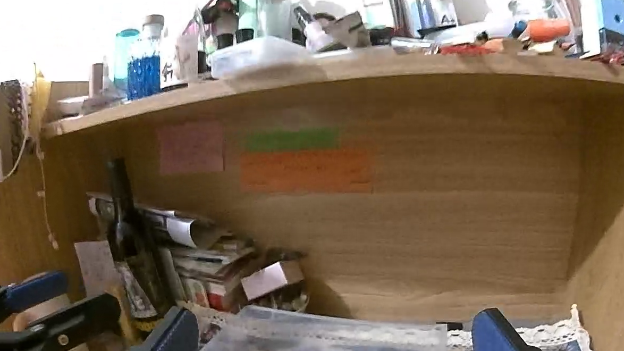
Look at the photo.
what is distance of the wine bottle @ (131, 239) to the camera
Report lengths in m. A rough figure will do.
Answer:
Estimated at 0.37 m.
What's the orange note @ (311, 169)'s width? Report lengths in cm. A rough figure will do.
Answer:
Best guess: 6 cm.
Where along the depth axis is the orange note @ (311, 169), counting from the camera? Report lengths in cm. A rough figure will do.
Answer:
Its depth is about 48 cm.
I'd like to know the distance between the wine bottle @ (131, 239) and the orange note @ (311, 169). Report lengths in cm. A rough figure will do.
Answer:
Best guess: 27 cm.
